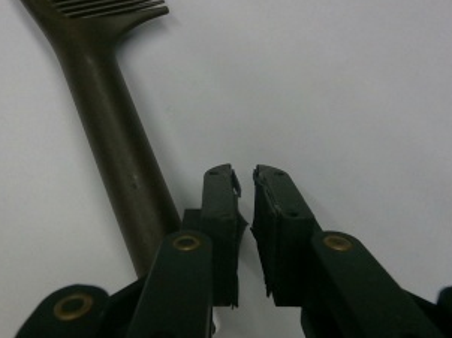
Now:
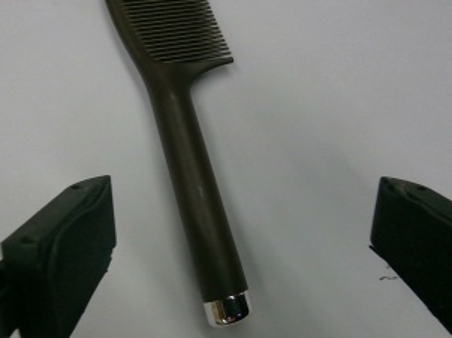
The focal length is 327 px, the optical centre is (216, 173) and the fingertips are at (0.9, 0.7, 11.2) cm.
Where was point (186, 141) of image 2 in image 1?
[112, 115]
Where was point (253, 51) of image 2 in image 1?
out of view
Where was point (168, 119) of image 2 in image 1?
[86, 89]
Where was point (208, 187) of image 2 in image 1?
[146, 172]
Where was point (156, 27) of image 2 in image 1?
out of view
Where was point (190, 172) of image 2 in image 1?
[121, 155]
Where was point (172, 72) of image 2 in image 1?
[87, 30]
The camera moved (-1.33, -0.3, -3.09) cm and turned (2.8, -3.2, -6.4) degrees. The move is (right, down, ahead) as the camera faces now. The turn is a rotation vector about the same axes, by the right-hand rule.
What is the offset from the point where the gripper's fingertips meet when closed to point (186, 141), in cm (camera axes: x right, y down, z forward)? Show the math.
Same point in image 1: (112, 115)
Lens distortion: small
Corrected for the turn = (112, 115) rotated by (-2.8, 3.2, 6.4) degrees = (139, 122)
Shift in x = 139 − 186 = -47 px
Pixels from centre = 139 − 216 = -77 px
Depth = (focal length × move right − pixels from centre × move ahead) / shift = (327 × (-1.33) − (-77) × (-3.09)) / (-47) = (-434.91 − 237.93) / (-47) = -672.84 / (-47) = 14.3 cm
Right of the camera = (x − centre x) × depth / focal length = (186 − 216) × 14.3 / 327 = -1.3 cm
Down from the camera = (y − centre y) × depth / focal length = (141 − 173) × 14.3 / 327 = -1.4 cm
Offset = (right, down, depth) − fingertips = (-1.3, -1.4, 14.3) − (0.9, 0.7, 11.2) = (-2.2, -2.1, 3.1) cm
Between the fingers? no
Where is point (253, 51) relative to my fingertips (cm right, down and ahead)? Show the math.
Same point in image 1: out of view, so can't triangulate
Estimated depth ≈ 17.0 cm
Right of the camera = (x − centre x) × depth / focal length = (253 − 216) × 17.0 / 327 = 1.9 cm
Down from the camera = (y − centre y) × depth / focal length = (51 − 173) × 17.0 / 327 = -6.3 cm
Offset = (right, down, depth) − fingertips = (1.9, -6.3, 17.0) − (0.9, 0.7, 11.2) = (1.0, -7.0, 5.8) cm
Between the fingers? no
